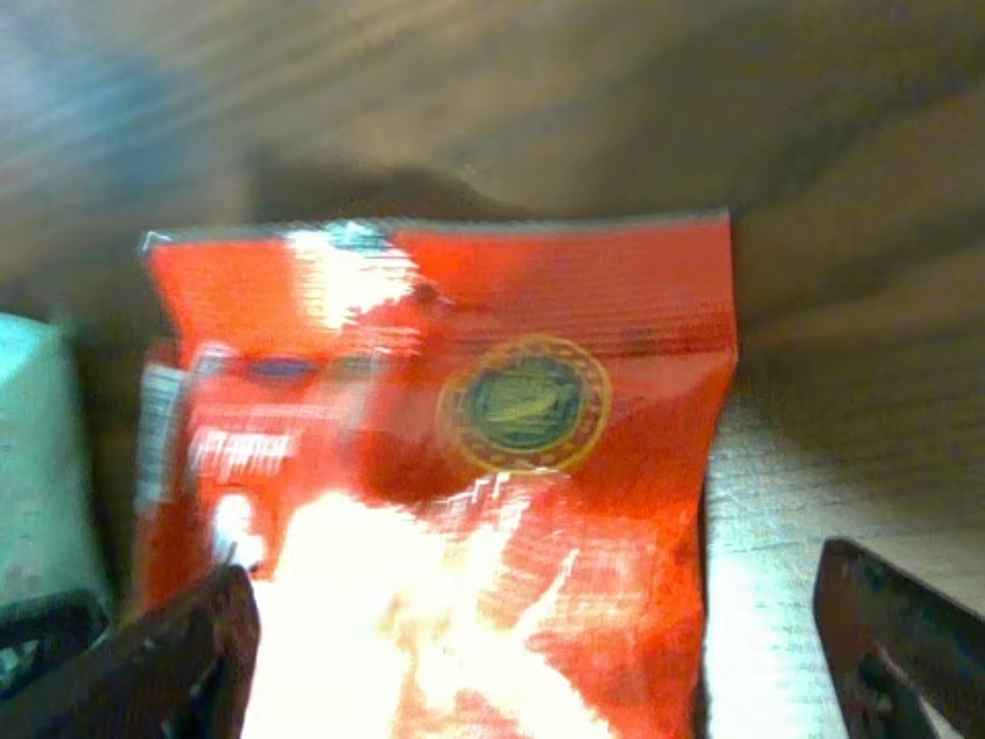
Input: Give the two-axis move, ignoring depth, that centers the gripper on the red snack bag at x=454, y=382. Give it in metres. Roughly is fine. Leave out the unit. Use signs: + is right and down.
Output: (-0.01, -0.02)
Input: Estimate how much forward motion is left before the fingertips come level with the red snack bag. Give it in metres. Roughly is fine. Leave out the unit.
Output: 0.04
